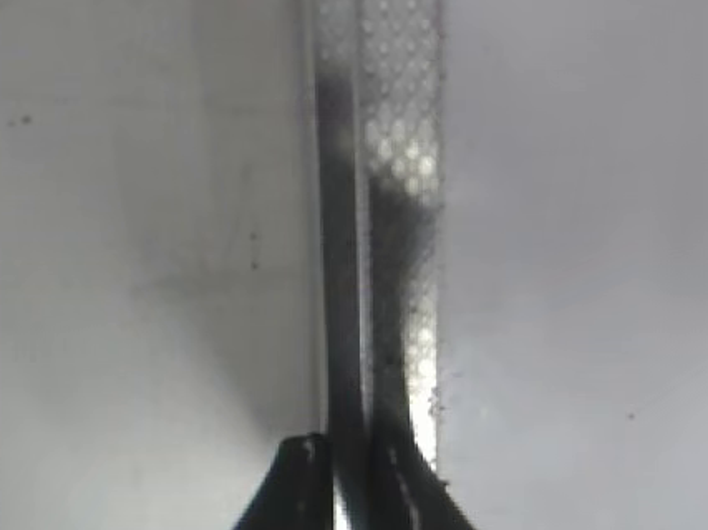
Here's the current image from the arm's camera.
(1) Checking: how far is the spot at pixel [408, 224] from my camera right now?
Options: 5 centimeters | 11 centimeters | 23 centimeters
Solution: 11 centimeters
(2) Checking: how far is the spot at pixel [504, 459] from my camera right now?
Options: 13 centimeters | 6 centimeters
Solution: 13 centimeters
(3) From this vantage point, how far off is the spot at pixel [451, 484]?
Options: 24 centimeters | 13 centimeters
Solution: 13 centimeters
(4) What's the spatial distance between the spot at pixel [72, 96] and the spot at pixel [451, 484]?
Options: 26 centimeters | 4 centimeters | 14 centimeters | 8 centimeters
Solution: 8 centimeters
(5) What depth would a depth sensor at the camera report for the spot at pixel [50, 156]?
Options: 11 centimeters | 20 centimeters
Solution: 11 centimeters
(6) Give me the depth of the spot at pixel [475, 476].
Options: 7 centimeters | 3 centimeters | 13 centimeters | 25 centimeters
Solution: 13 centimeters
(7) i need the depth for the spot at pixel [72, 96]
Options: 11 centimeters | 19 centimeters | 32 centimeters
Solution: 11 centimeters
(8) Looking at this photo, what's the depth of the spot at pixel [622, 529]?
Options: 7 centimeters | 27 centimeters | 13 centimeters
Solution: 13 centimeters
